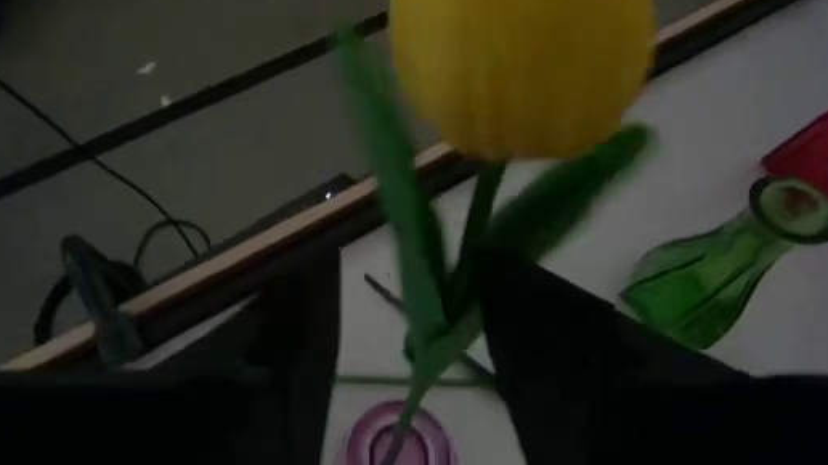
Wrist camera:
If the photo were rotated 90 degrees counterclockwise, would the green vase near (697, 274) appear below or above the green leaf near (536, 218)? above
To centre the green vase near (697, 274) in the next shot, should the wrist yaw left or right? right
A scanner reads this picture one horizontal line at a time, beginning with the bottom line. Which of the yellow tulip near (522, 13) or the green leaf near (536, 218) does it reach first? the green leaf
